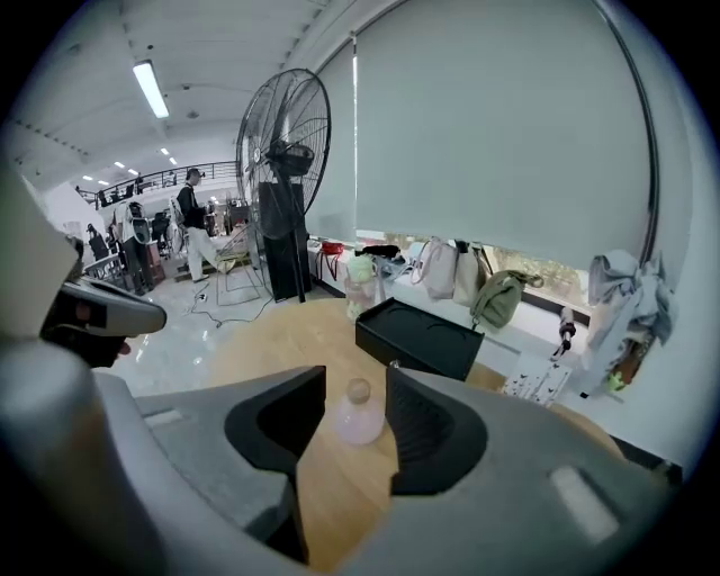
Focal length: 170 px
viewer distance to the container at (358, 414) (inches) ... 9.0
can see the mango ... no
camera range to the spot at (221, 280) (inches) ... 81.3
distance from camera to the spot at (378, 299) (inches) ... 17.7
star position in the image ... not found
